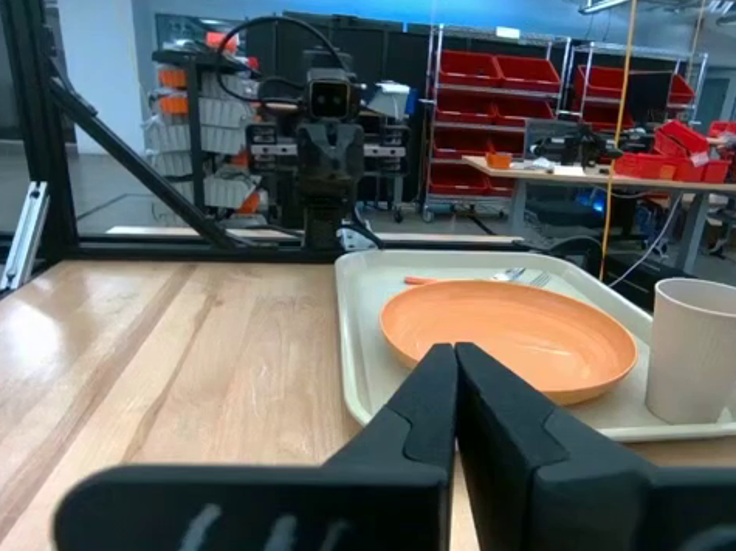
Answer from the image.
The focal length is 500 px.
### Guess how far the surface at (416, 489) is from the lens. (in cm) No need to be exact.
Approx. 3 cm

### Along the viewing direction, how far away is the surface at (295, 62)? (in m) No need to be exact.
Approx. 3.74 m

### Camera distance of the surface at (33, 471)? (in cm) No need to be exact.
Approx. 32 cm

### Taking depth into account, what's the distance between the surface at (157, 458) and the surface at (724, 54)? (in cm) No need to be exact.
Approx. 579 cm

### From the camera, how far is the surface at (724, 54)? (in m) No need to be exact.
Approx. 4.41 m

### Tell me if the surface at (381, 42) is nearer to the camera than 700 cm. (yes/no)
Yes

